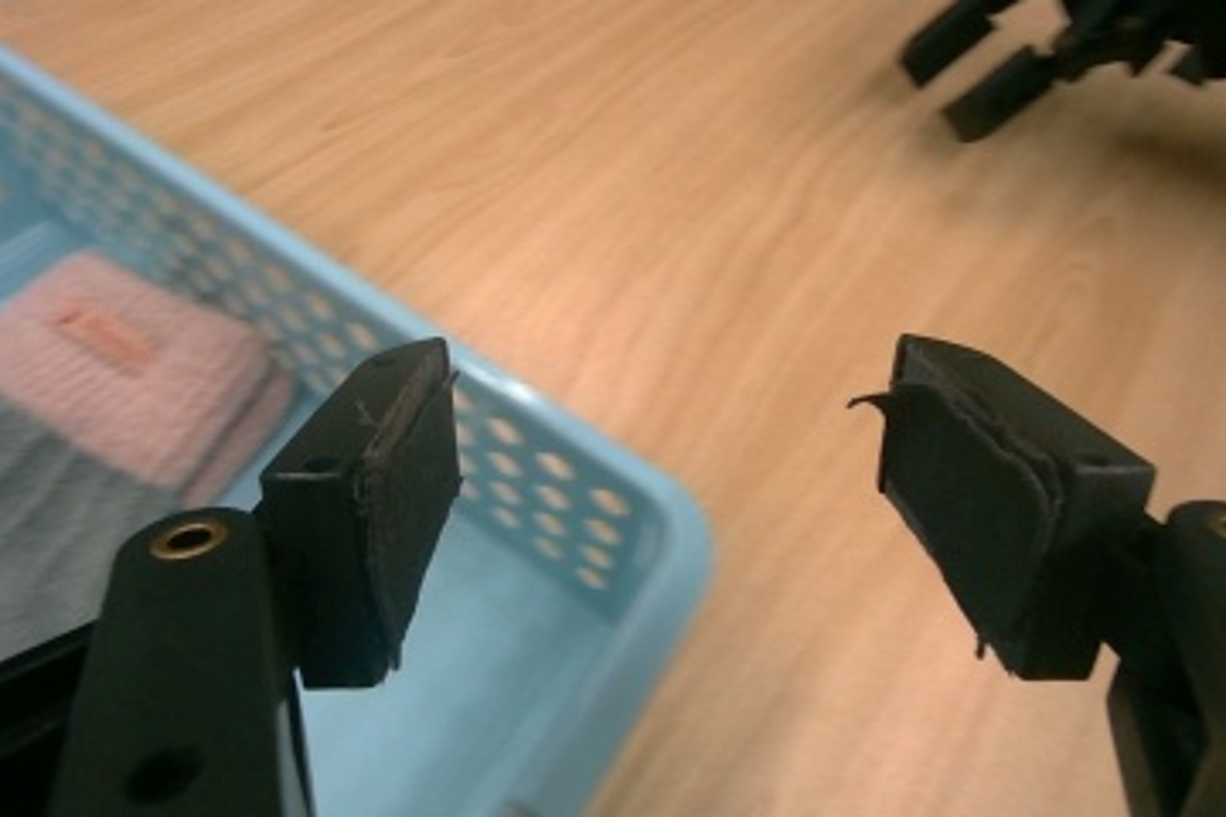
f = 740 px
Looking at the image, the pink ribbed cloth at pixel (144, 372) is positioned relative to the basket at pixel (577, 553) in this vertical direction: up.
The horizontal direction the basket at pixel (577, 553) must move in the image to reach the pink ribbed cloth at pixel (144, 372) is left.
